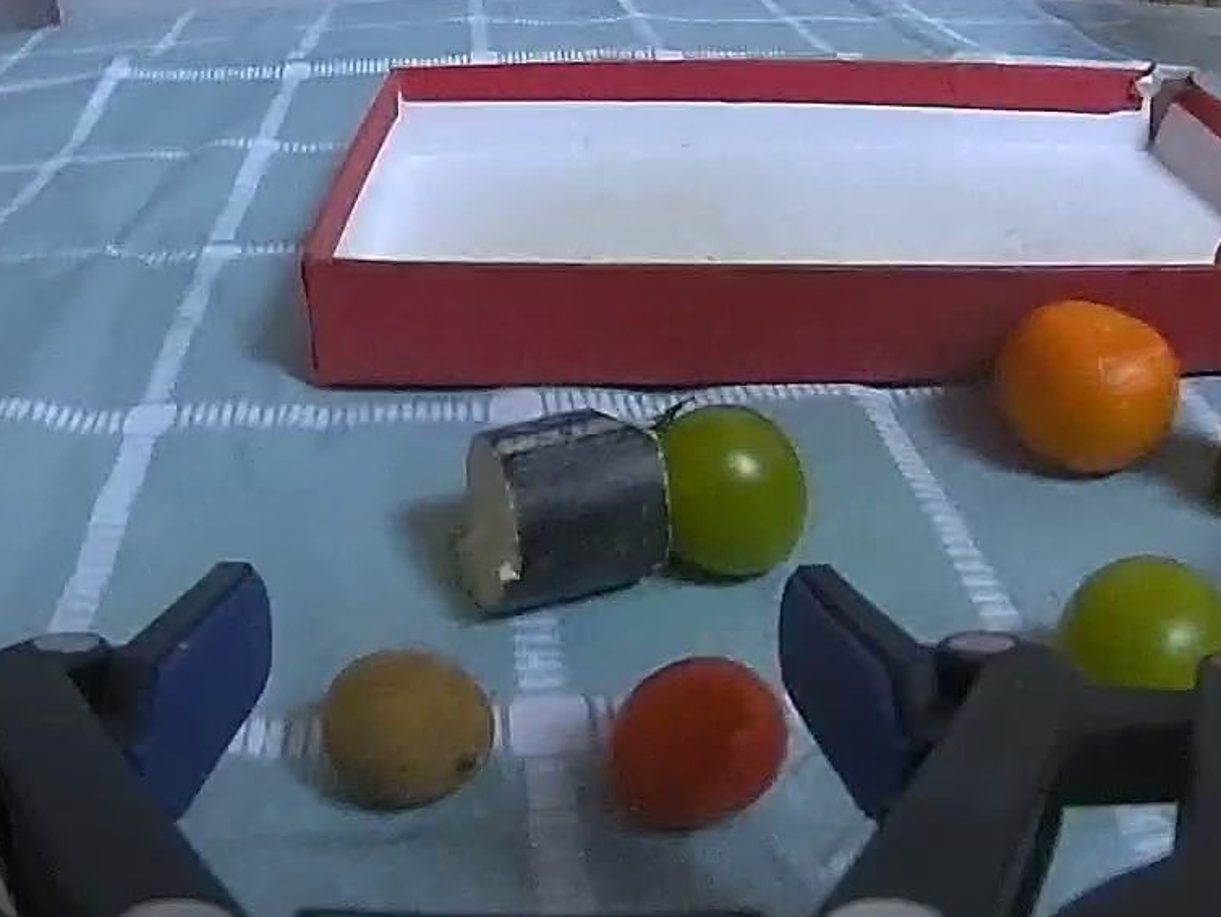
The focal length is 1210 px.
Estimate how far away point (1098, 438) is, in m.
0.249
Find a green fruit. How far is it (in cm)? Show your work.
Location: (731, 464)
Edges: (726, 407), (745, 575)
Size in the image = sqrt((745 - 726)^2 + (575 - 407)^2) = 169 px
True size: about 3.3 cm
Distance = focal length * true size / size in the image = 1210 * 3.3 / 169 = 23.6 cm
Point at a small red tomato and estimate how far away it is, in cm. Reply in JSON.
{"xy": [695, 741], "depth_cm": 16.8}
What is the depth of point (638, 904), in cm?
15.9
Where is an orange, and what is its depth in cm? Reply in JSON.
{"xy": [1082, 375], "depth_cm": 25.0}
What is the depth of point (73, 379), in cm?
30.4
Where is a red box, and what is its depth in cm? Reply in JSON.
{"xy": [624, 222], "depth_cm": 38.9}
